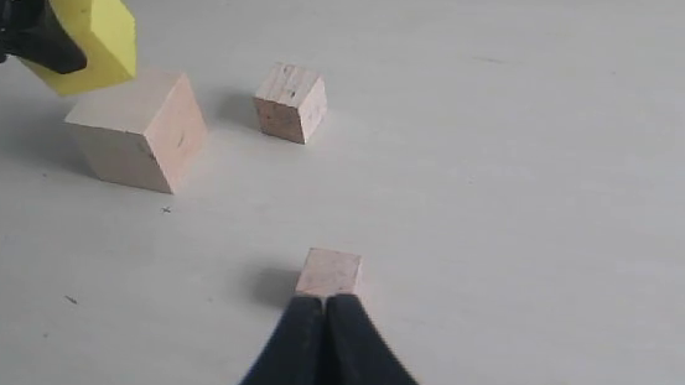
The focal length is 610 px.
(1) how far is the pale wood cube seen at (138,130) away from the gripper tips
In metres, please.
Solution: 0.410 metres
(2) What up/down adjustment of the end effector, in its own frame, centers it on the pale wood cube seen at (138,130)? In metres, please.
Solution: 0.069 metres down
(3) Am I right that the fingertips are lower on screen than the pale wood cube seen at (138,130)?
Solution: yes
